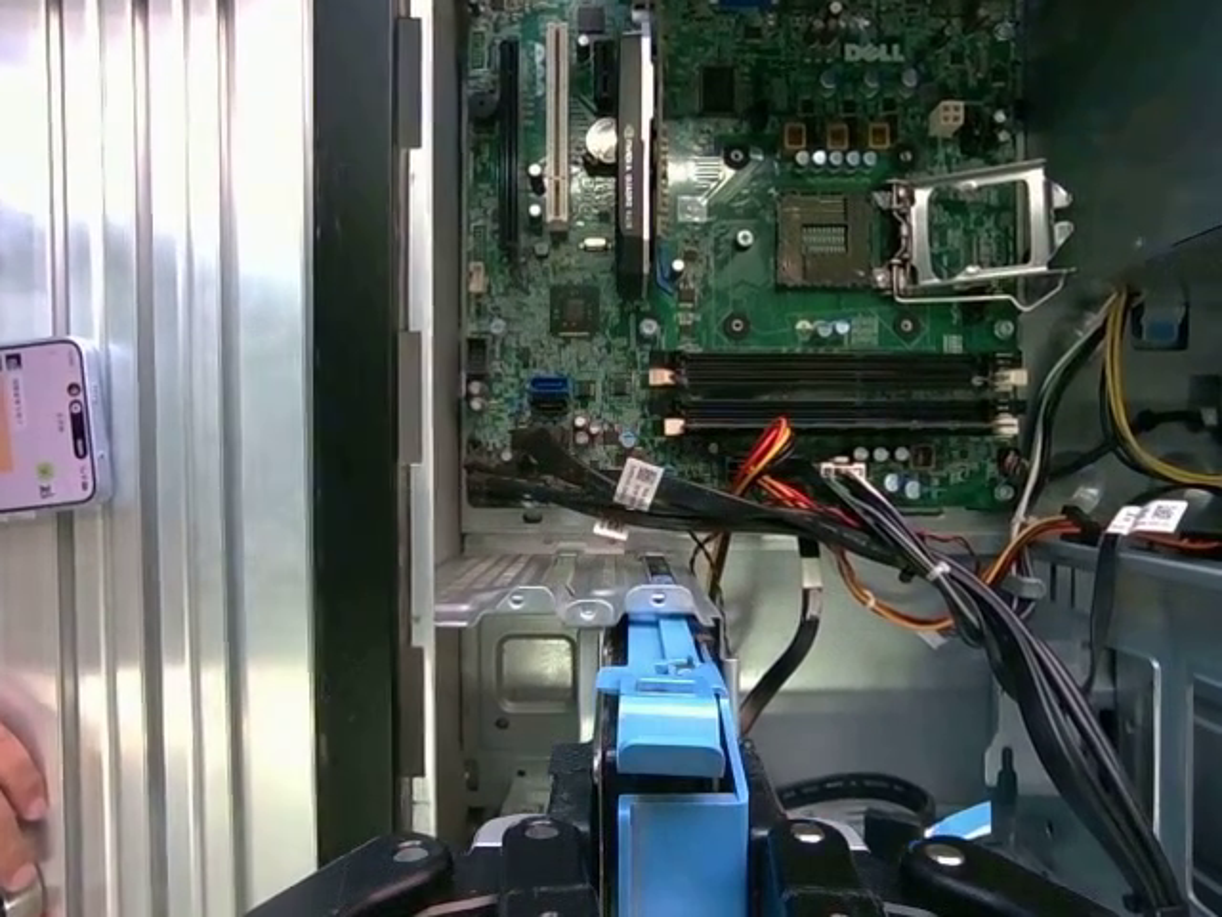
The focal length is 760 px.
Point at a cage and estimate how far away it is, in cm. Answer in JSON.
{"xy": [526, 660], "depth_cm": 34.7}
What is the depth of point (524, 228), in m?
0.332
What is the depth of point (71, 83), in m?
0.350
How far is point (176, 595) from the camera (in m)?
0.352
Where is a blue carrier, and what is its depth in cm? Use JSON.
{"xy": [663, 767], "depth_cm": 12.0}
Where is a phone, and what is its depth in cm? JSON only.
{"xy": [42, 426], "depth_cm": 34.0}
